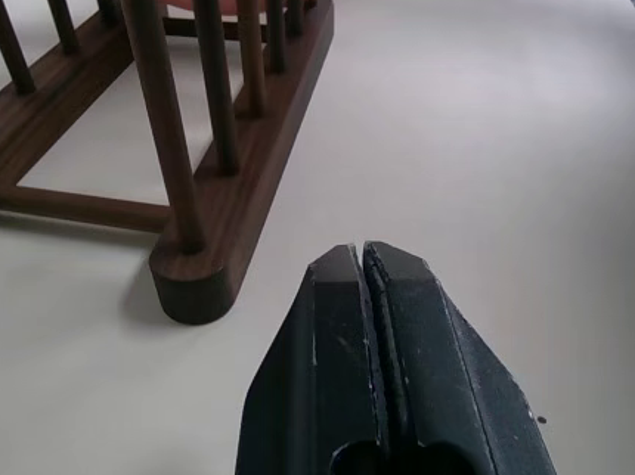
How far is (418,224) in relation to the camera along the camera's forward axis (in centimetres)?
21.6

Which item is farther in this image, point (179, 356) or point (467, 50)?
point (467, 50)

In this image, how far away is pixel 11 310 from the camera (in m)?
0.188

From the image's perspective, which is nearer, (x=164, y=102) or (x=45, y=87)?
(x=164, y=102)

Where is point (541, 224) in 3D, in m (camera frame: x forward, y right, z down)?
(0.215, 0.082, -0.005)

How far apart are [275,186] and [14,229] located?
0.101 m

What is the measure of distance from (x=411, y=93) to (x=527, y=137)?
0.060 metres

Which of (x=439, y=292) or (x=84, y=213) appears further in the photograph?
(x=84, y=213)

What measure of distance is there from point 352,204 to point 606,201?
3.85 inches

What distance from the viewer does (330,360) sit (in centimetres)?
6.7

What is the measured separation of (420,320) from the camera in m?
0.072

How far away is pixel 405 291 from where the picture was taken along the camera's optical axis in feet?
0.252

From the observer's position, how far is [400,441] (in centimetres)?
6.1

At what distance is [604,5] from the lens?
1.178ft

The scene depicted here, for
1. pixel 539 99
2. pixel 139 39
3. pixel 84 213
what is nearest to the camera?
pixel 139 39

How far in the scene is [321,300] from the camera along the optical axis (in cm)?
7.6

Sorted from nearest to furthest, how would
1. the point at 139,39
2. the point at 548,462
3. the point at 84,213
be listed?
the point at 548,462
the point at 139,39
the point at 84,213

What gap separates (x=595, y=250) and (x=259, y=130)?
13.2cm

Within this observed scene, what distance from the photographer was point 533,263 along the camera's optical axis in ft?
0.659

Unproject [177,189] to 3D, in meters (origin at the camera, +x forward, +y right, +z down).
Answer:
(0.164, -0.039, -0.014)

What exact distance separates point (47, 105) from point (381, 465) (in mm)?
246

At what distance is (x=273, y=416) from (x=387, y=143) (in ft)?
0.661

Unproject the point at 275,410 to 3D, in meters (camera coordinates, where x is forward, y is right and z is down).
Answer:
(0.065, -0.005, 0.019)
